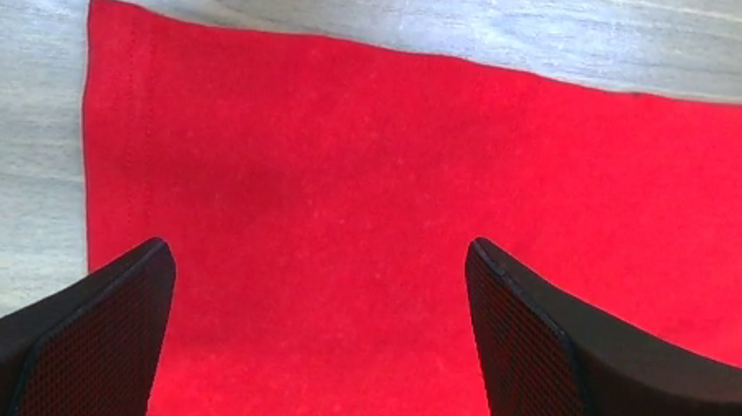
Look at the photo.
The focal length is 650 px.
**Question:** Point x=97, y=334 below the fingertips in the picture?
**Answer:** Yes.

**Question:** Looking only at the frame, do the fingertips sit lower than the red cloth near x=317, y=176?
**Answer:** Yes.

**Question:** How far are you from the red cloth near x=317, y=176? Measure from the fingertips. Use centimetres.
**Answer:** 8.1 cm.

